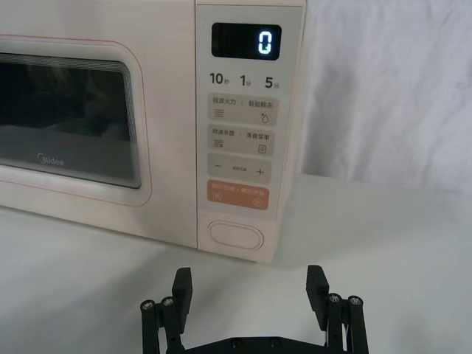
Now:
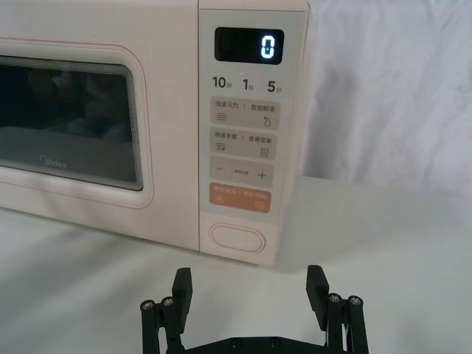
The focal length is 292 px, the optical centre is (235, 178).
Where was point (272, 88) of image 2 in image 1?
[270, 84]
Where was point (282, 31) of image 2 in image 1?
[279, 26]
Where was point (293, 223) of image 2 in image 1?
[292, 220]
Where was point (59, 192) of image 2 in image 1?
[57, 190]
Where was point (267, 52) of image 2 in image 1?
[264, 48]
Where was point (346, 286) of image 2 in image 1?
[346, 285]
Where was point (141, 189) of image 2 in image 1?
[139, 186]
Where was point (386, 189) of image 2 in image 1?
[385, 187]
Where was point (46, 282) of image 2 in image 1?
[45, 280]
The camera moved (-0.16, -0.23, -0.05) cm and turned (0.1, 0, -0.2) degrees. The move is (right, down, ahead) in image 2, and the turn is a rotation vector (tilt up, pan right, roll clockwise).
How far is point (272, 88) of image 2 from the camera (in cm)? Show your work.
Same point in image 1: (270, 84)
Lens distortion: small
Corrected for the turn = (270, 84) rotated by (-0.1, 0, 0.2) degrees = (270, 85)
Parallax in y = 85 − 88 = -3 px, too small to triangulate
Estimated depth ≈ 22.4 cm
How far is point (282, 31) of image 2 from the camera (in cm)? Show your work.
Same point in image 1: (279, 26)
Lens distortion: small
Corrected for the turn = (279, 26) rotated by (-0.1, 0, 0.2) degrees = (279, 27)
Parallax in y = 27 − 31 = -4 px, too small to triangulate
Estimated depth ≈ 20.5 cm
